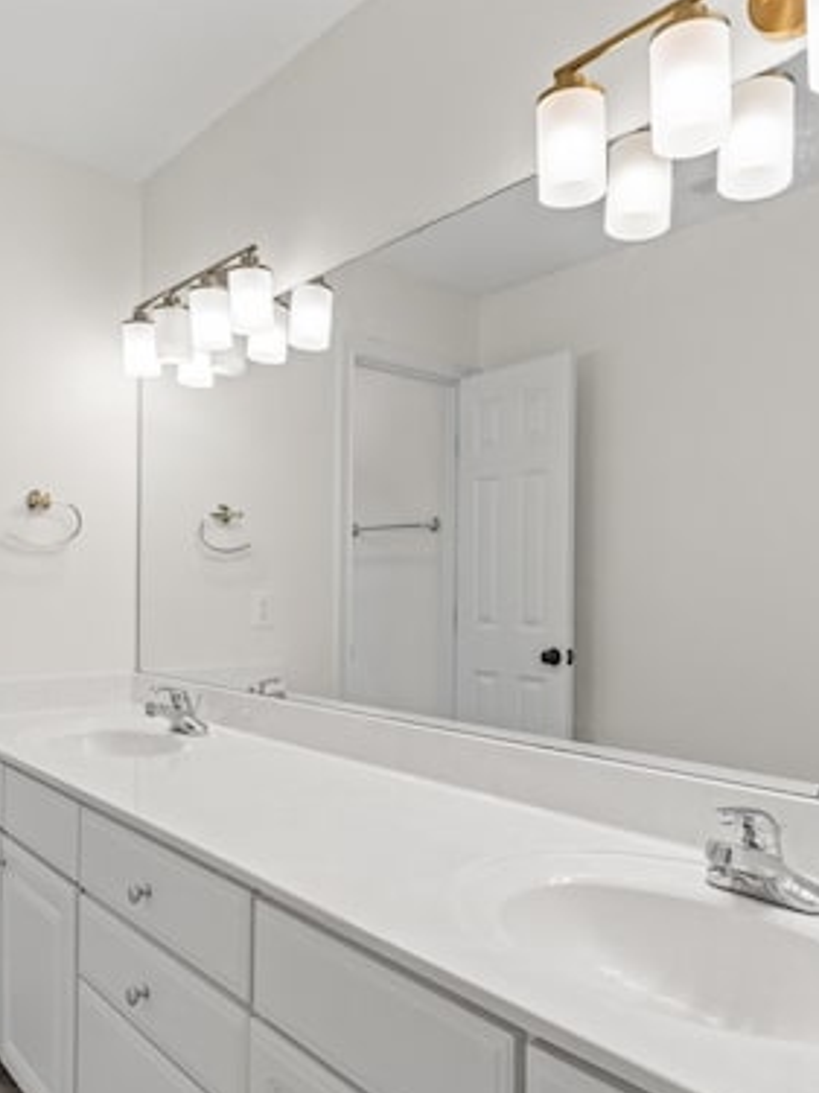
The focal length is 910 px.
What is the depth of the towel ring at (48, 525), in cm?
245.1
